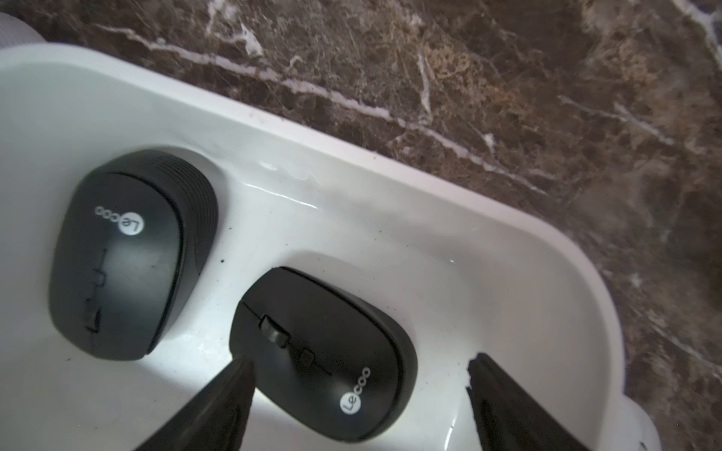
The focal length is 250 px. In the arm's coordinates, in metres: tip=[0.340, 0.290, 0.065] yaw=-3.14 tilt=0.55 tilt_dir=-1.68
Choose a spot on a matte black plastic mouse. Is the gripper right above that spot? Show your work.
Matte black plastic mouse: pixel (332, 353)
Going straight down, the gripper lands at: (356, 347)
Offset right in the image ~ -0.012 m
Offset up in the image ~ -0.002 m
Image right, in the arm's axes = (cos(yaw), sin(yaw)) = (cos(-3.14), sin(-3.14)) = (-1.000, -0.002)
Image up, in the arm's axes = (-sin(yaw), cos(yaw)) = (0.002, -1.000)
Move = offset right * image right + offset up * image up = -0.012 * (-1.000, -0.002) + (-0.002) * (0.002, -1.000) = (0.012, 0.002) m
Target = tip + move = (0.340, 0.290) + (0.012, 0.002) = (0.352, 0.292) m
Distance to move = sqrt(0.012**2 + 0.002**2) = 0.012 m
Lined up (within 0.02 m)? 0.012 < 0.02, so yes
